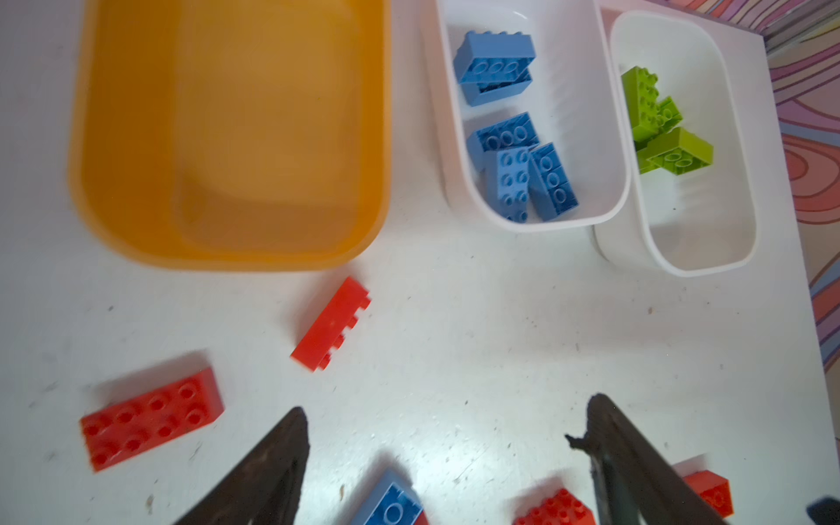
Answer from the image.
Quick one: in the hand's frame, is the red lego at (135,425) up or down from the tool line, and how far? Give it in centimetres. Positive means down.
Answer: 8
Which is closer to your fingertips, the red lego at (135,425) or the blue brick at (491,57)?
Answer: red lego
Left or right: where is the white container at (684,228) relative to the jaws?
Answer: right
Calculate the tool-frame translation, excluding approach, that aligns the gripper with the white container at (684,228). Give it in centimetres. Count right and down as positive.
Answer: 32, 4
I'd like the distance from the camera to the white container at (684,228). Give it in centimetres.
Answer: 36
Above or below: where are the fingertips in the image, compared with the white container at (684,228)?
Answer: below
